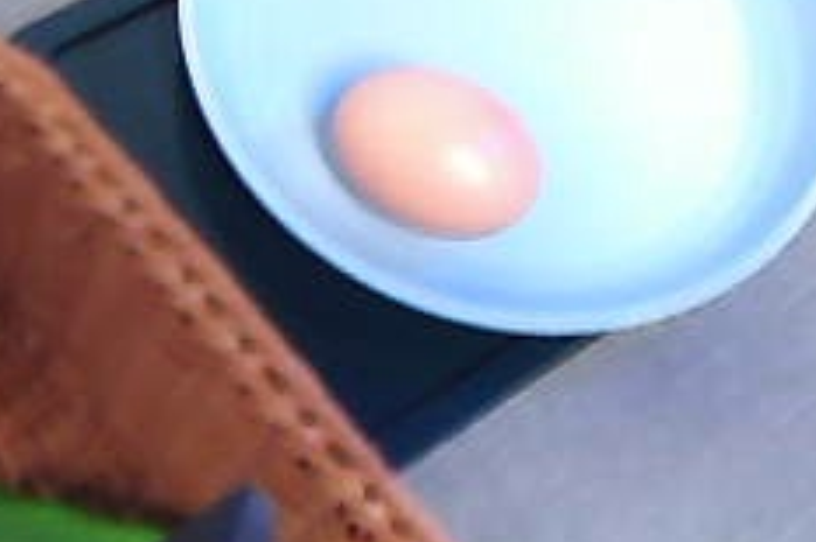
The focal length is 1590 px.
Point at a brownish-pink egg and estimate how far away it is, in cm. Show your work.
Pixel: (432, 152)
Edge pixels: (337, 103), (534, 202)
Span in pixels = √((534 - 337)² + (202 - 103)²) = 220 px
Real span ≈ 6.3 cm
Distance = focal length · real span / span in pixels = 1590 · 6.3 / 220 = 45.5 cm
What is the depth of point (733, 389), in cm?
46.4
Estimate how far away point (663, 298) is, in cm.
44.5
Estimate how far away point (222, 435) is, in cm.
37.5
